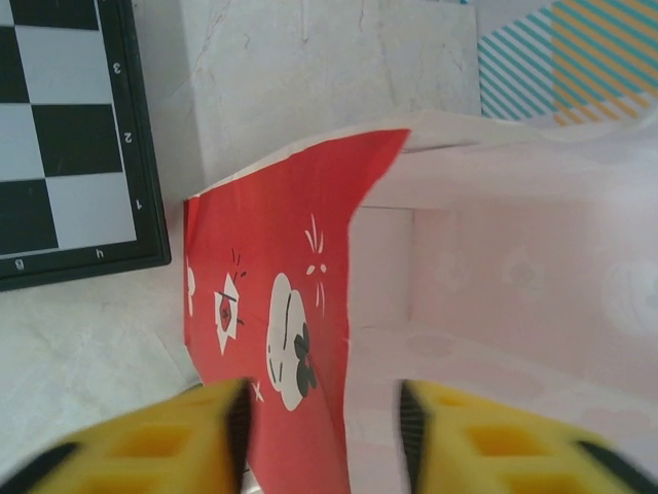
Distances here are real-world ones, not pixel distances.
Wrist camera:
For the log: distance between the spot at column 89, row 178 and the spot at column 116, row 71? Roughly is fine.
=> It's about 6 centimeters.
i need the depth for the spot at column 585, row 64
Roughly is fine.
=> Roughly 32 centimeters.
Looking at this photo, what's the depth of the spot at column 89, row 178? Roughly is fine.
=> It's 23 centimeters away.
